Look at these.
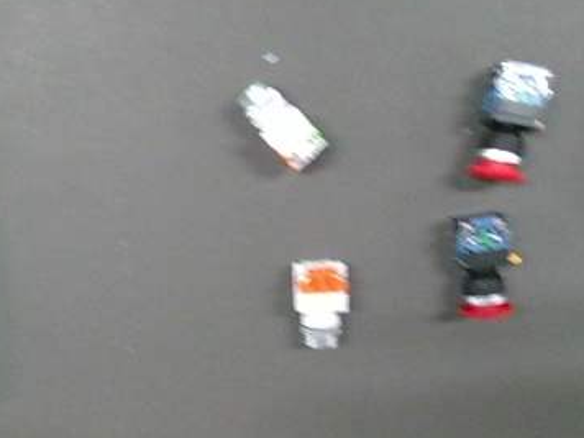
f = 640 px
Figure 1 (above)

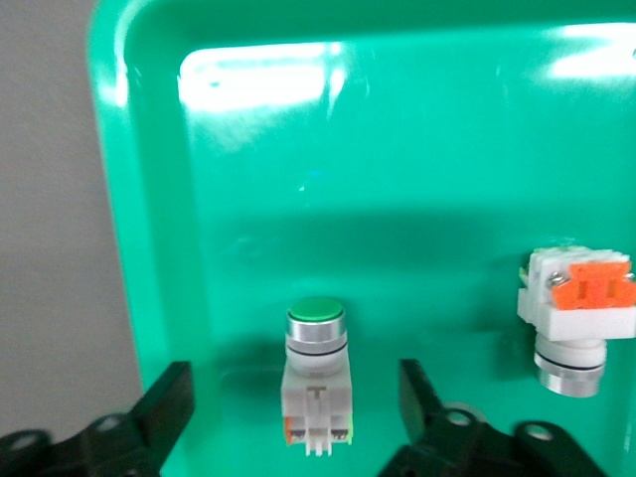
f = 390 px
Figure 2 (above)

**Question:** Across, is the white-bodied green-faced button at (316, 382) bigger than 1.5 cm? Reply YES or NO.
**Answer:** YES

